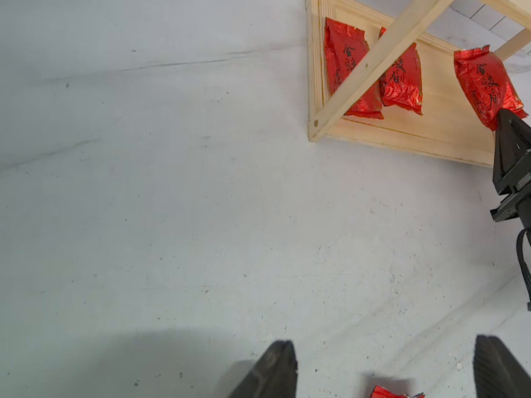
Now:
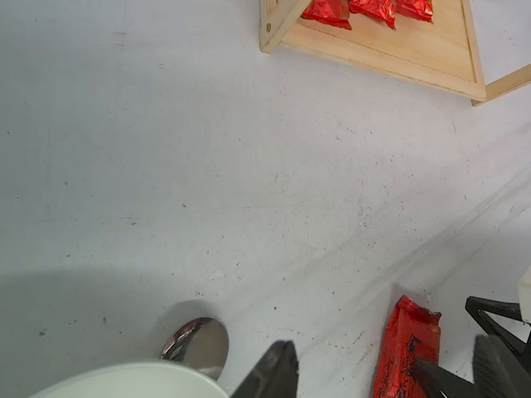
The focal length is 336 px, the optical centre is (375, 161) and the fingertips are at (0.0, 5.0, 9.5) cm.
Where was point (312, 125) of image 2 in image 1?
[350, 202]
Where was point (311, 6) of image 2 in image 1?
[351, 106]
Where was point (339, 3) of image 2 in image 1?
[373, 99]
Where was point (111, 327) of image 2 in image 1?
[185, 381]
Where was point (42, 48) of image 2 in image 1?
[152, 153]
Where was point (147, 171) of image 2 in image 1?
[219, 246]
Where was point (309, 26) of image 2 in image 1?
[348, 119]
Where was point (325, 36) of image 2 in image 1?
[361, 126]
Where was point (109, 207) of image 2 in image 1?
[190, 277]
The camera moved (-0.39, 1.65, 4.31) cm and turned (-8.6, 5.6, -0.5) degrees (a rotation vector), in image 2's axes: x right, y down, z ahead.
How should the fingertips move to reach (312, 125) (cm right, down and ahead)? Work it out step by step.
Match in image 1: (350, 202)
Lens distortion: small, but non-square pixels can throw off triangulation
Depth ≈ 29.7 cm
Right of the camera ≈ -5.5 cm
Down from the camera ≈ -3.0 cm
From the fingertips = (right, down, depth) - fingertips = (-5.5, -3.0, 29.7) - (0.0, 5.0, 9.5) = (-5.5, -8.0, 20.2) cm
Would the fingertips close on that exact spot? no
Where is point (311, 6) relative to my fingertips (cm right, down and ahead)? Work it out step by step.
Match in image 1: (351, 106)
Lens distortion: small, but non-square pixels can throw off triangulation
Depth ≈ 27.4 cm
Right of the camera ≈ -5.2 cm
Down from the camera ≈ -12.0 cm
From the fingertips = (right, down, depth) - fingertips = (-5.2, -12.0, 27.4) - (0.0, 5.0, 9.5) = (-5.2, -17.0, 17.9) cm
Would the fingertips close on that exact spot? no
